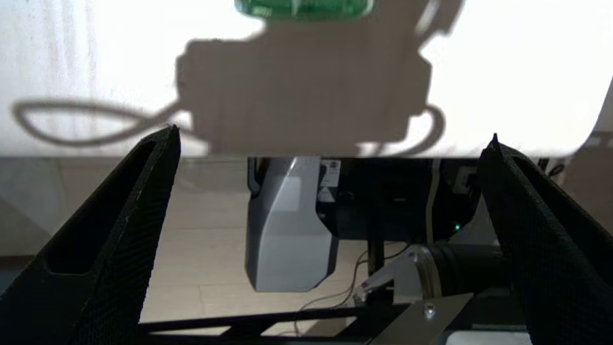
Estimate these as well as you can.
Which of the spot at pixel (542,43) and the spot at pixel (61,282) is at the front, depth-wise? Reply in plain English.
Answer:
The spot at pixel (542,43) and the spot at pixel (61,282) differ in depth, and the closer of them is the spot at pixel (61,282).
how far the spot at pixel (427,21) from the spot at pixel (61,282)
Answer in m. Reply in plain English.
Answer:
A straight line from the spot at pixel (427,21) to the spot at pixel (61,282) would be 0.208 m long.
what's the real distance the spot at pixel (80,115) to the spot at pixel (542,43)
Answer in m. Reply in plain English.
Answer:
The straight-line distance between the spot at pixel (80,115) and the spot at pixel (542,43) is 0.254 m.
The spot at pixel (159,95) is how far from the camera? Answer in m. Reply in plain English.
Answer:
As far as I can tell, the spot at pixel (159,95) is 0.239 m from the camera.
